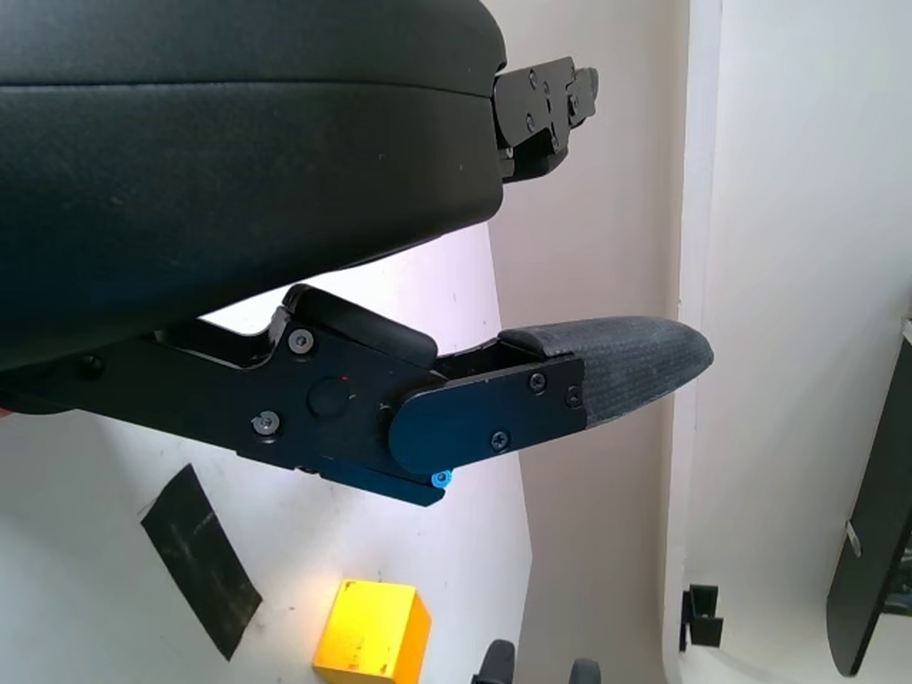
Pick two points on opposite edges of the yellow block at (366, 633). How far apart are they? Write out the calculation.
Physical size ≈ 5.7 cm
Edge pixels: (325, 630), (426, 639)
Apparent size = √((426 - 325)² + (639 - 630)²) = 101 px
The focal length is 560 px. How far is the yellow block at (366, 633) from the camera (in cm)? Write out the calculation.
Distance from the camera = focal length × physical size / apparent size = 560 × 5.7 / 101 = 31.6 cm
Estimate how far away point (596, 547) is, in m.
0.875
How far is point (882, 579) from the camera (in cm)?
70.0
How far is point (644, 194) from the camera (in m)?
0.594
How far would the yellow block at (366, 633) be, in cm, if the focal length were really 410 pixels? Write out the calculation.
Distance from the camera = focal length × physical size / apparent size = 410 × 5.7 / 101 = 23.1 cm
